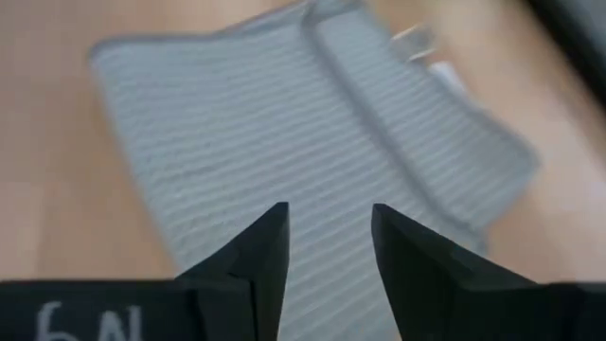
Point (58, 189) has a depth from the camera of 6.2 inches.
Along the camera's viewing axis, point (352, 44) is 9.2 inches out.
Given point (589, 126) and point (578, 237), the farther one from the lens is point (589, 126).
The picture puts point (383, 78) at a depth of 8.8 inches.
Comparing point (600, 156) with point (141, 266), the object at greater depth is point (600, 156).
